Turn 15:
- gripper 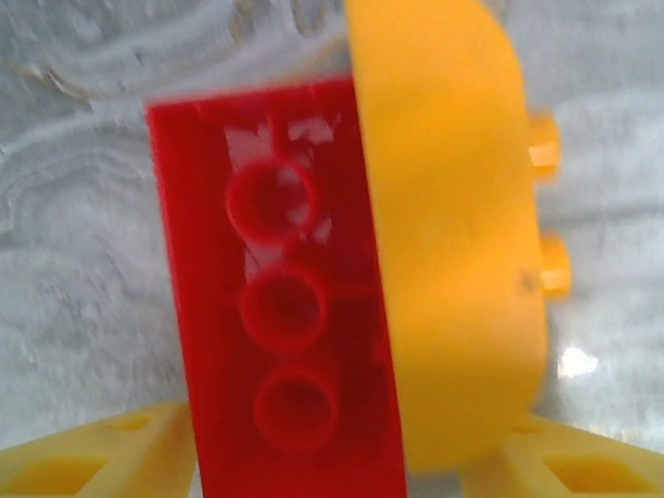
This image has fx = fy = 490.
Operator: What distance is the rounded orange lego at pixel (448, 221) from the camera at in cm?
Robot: 5.7 centimetres
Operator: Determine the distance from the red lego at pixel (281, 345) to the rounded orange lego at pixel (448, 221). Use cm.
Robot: 3.2 centimetres
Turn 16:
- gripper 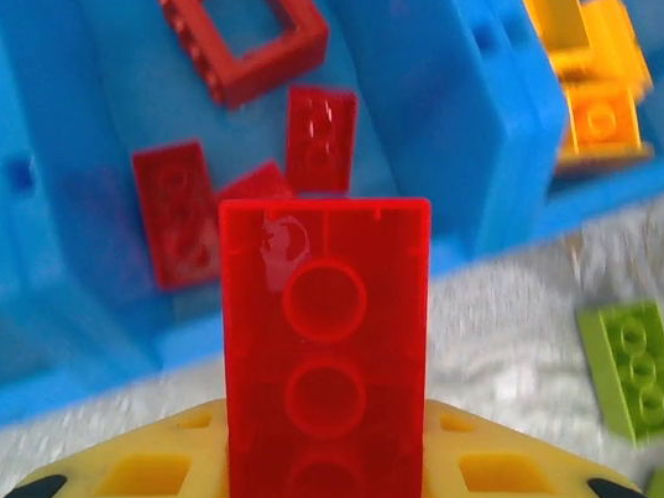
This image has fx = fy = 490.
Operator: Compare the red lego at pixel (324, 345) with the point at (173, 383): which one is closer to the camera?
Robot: the red lego at pixel (324, 345)
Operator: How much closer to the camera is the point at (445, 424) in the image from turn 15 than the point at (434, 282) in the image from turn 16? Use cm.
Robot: 19.0 centimetres
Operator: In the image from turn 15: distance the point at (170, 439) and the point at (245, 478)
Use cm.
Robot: 1.4 centimetres
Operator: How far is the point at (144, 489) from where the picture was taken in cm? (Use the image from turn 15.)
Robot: 6.9 centimetres
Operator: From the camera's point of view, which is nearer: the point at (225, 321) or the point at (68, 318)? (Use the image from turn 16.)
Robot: the point at (225, 321)
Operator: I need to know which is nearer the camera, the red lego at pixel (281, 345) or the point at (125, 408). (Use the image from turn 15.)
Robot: the red lego at pixel (281, 345)
